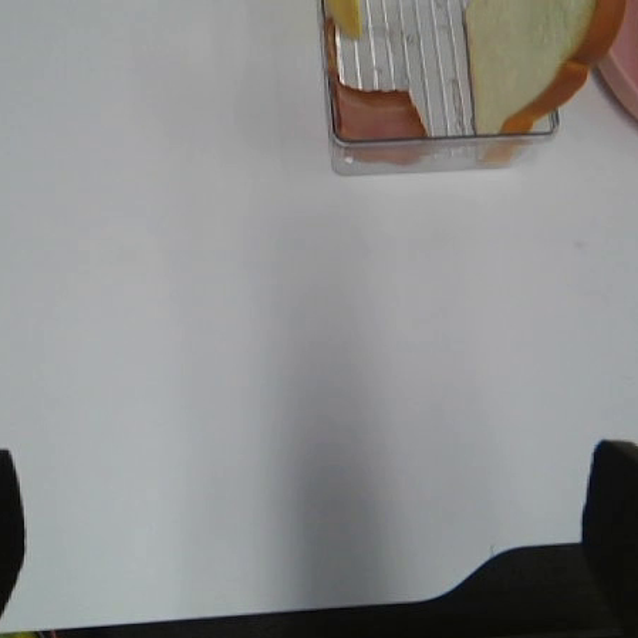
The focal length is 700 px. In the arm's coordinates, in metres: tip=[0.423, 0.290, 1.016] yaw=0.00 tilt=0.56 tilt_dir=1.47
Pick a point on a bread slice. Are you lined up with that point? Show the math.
Bread slice: pixel (534, 49)
Spot straight below the gripper: (257, 463)
Error right in the picture ~ 0.143 m
Error up in the picture ~ 0.224 m
Picture right, in the arm's axes = (cos(yaw), sin(yaw)) = (cos(0.00), sin(0.00)) = (1.000, 0.000)
Picture up, in the arm's axes = (-sin(yaw), cos(yaw)) = (0.000, 1.000)
Move = error right * picture right + error up * picture up = 0.143 * (1.000, 0.000) + 0.224 * (0.000, 1.000) = (0.143, 0.224) m
Target = tip + move = (0.423, 0.290) + (0.143, 0.224) = (0.566, 0.514) m
Distance to move = sqrt(0.143**2 + 0.224**2) = 0.266 m
Lined up (within 0.02 m)? 0.266 >= 0.02, so no
